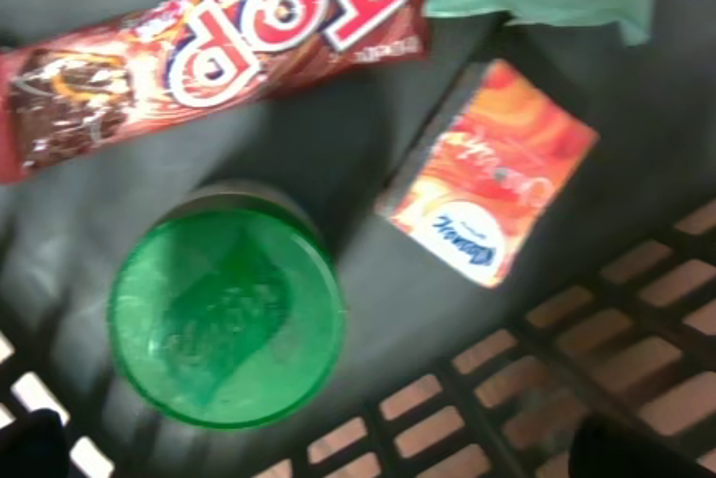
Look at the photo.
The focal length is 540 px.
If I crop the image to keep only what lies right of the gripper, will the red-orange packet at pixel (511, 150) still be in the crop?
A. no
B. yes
B
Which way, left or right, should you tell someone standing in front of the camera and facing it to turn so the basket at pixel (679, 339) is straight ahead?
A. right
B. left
B
